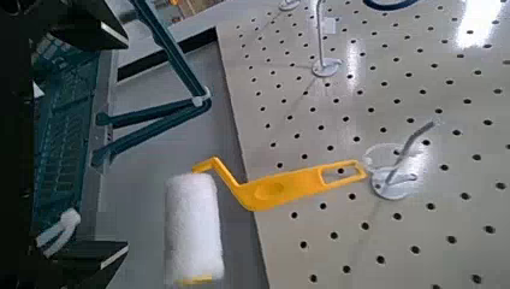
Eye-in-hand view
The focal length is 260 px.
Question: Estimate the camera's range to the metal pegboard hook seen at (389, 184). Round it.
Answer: ~0.24 metres

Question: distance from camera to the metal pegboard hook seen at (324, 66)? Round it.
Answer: ~0.34 metres

